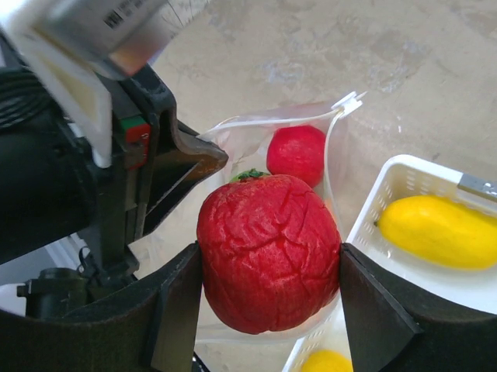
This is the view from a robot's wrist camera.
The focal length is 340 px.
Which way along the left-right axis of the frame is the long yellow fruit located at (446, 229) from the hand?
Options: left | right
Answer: right
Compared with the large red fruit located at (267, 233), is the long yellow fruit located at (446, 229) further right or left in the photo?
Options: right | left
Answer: right
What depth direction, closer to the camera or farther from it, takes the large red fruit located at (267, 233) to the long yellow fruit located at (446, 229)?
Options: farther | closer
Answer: farther
